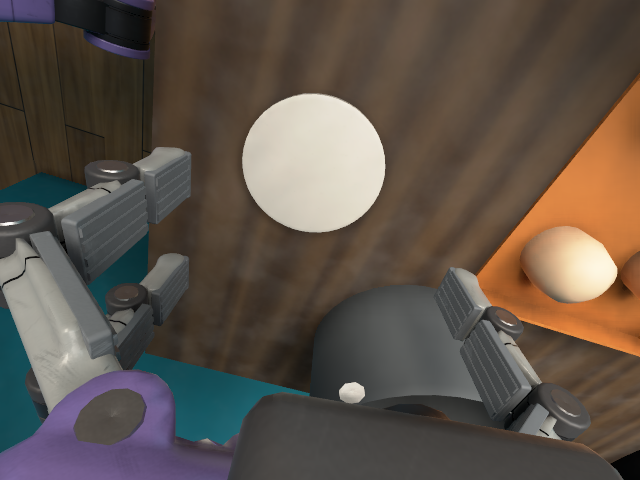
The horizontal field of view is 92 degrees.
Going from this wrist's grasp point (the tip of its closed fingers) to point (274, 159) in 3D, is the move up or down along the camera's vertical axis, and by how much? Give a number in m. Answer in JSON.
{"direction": "up", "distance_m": 0.069}

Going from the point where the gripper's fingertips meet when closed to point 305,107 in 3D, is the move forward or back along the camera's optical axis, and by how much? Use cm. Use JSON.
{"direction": "forward", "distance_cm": 5.9}

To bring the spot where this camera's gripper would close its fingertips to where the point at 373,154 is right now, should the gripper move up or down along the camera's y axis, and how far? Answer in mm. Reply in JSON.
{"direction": "up", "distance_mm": 71}

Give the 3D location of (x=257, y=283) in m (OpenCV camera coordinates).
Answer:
(-0.063, 0.044, 0.312)

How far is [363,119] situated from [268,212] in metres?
0.10

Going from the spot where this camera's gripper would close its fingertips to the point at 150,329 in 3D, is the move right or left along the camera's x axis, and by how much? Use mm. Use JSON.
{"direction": "left", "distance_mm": 71}

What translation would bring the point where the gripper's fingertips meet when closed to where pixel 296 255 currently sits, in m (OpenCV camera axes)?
(-0.022, 0.007, 0.136)

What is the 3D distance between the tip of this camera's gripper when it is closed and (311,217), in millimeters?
110

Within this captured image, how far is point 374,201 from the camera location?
250mm

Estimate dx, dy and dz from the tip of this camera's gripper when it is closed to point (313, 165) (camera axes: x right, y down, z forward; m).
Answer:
(-0.005, -0.064, 0.081)

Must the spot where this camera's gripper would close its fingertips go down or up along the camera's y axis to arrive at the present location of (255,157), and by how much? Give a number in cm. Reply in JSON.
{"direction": "up", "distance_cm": 7.0}

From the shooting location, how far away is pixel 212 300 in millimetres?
329

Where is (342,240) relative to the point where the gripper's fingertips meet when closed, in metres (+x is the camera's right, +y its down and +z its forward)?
(0.020, -0.007, 0.124)

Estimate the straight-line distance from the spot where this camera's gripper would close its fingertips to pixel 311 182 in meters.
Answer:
0.10

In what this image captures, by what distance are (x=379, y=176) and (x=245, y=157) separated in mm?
103

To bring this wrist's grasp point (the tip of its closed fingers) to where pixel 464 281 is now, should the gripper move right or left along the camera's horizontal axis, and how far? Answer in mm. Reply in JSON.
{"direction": "right", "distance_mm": 67}

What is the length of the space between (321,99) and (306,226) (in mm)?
101

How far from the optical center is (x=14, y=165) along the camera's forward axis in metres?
1.15

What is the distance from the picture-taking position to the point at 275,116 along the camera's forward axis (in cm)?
21.7

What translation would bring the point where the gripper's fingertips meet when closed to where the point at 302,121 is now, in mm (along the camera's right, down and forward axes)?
(-12, -91, 64)
